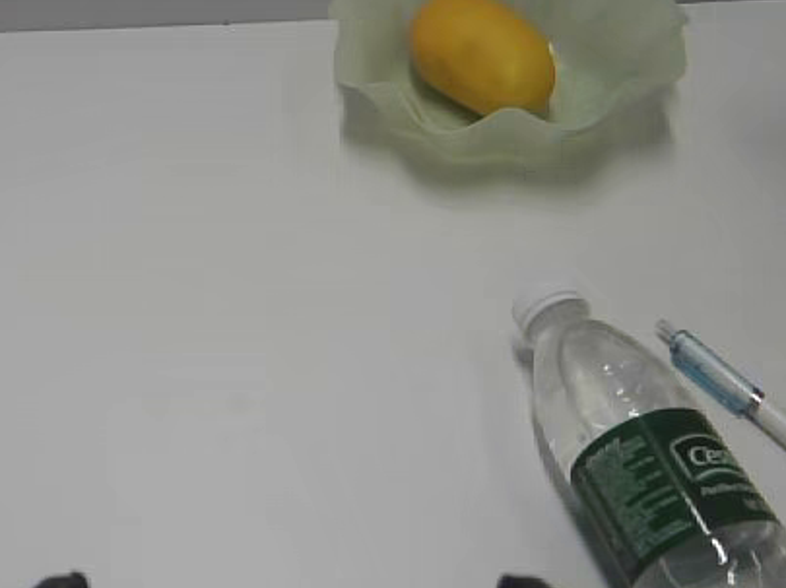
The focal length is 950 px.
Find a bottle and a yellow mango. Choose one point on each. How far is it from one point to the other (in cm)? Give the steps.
Bottle: pixel (720, 579), depth ≈ 33.4 cm
Yellow mango: pixel (474, 49), depth ≈ 56.5 cm
Difference in the image plane ≈ 26.8 cm
Depth difference = 56.5 − 33.4 = 23.1 cm
Straight-line distance = √(difference in the image plane² + depth difference²) = √(26.8² + 23.1²) = 35.4 cm
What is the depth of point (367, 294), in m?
0.502
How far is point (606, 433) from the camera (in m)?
0.378
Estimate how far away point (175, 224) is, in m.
0.547
